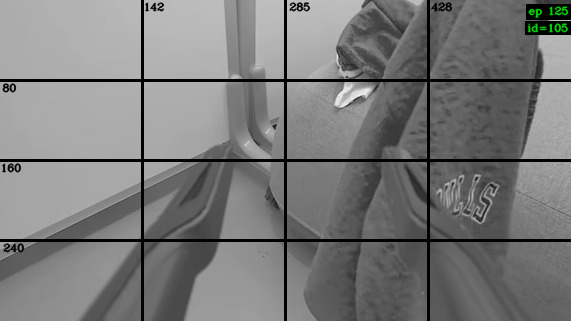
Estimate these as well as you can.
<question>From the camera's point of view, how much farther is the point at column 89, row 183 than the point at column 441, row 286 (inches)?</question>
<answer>With the point at column 441, row 286 set to zero depth, the point at column 89, row 183 sits at 23 inches.</answer>
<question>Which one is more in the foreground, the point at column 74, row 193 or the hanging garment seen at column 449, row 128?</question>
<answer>Of the point at column 74, row 193 and the hanging garment seen at column 449, row 128, the camera is closer to the hanging garment seen at column 449, row 128.</answer>
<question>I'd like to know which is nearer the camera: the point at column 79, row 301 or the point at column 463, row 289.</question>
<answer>When the point at column 79, row 301 and the point at column 463, row 289 are compared by distance to the camera, the closer is the point at column 463, row 289.</answer>
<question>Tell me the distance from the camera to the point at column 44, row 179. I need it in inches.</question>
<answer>Along the camera's viewing axis, the point at column 44, row 179 is 24 inches out.</answer>
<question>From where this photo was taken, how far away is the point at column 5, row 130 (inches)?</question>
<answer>The photo places the point at column 5, row 130 at a depth of 21 inches.</answer>
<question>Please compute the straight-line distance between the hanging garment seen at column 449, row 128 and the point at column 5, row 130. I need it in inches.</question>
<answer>The hanging garment seen at column 449, row 128 and the point at column 5, row 130 are 23 inches apart.</answer>
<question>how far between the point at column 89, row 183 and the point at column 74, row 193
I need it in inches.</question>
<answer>The straight-line distance between the point at column 89, row 183 and the point at column 74, row 193 is 1 inch.</answer>
